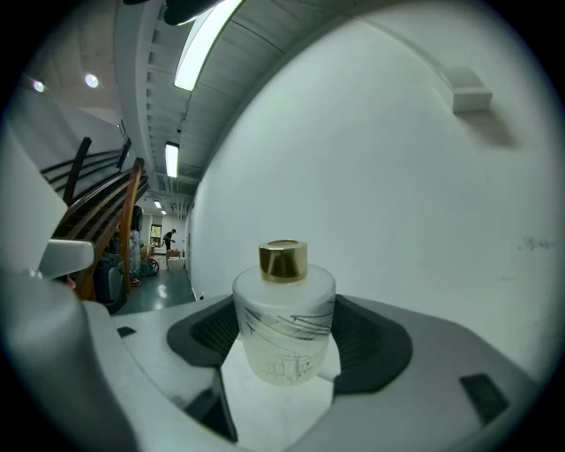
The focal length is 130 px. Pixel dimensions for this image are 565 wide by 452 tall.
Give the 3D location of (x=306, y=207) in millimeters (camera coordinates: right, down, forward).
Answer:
(56, -52, 330)

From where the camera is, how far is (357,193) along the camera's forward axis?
0.238 meters

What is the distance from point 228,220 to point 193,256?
1746 mm

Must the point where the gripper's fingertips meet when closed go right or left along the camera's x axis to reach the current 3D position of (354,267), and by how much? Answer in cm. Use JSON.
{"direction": "right", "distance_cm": 13.8}

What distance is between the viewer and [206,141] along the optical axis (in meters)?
1.789

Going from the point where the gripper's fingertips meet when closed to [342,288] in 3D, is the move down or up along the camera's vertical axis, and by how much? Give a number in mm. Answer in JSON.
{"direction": "down", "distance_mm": 66}

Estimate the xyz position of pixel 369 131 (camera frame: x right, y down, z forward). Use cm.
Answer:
(18.0, -20.2, 21.8)

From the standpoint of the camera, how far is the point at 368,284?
0.667 ft

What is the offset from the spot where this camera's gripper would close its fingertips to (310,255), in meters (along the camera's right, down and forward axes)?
(0.068, 0.012, 0.199)

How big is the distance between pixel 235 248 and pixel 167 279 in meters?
3.572

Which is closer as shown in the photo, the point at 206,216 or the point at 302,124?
the point at 302,124

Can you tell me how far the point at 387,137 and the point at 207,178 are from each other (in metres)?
2.112

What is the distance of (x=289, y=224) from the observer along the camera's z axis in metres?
0.371

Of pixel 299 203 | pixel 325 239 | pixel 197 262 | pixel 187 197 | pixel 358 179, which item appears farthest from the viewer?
pixel 187 197

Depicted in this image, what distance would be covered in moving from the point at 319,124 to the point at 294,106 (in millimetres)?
213

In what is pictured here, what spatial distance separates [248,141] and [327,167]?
638mm

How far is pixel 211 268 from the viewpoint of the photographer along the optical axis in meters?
0.986

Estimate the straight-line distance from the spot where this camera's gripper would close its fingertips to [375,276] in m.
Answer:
0.190

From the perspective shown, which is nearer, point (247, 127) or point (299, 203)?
point (299, 203)

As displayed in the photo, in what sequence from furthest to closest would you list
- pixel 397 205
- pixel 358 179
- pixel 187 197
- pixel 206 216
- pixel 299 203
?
pixel 187 197
pixel 206 216
pixel 299 203
pixel 358 179
pixel 397 205

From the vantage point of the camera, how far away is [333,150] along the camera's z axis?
0.285 metres

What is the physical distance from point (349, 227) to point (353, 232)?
0.046ft

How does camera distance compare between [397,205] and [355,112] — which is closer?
[397,205]

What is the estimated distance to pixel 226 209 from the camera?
0.819 meters

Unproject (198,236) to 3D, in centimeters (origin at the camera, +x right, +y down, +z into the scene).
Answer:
(-122.8, 12.1, 171.7)

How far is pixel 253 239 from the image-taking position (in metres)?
0.507

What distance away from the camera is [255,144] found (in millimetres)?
620
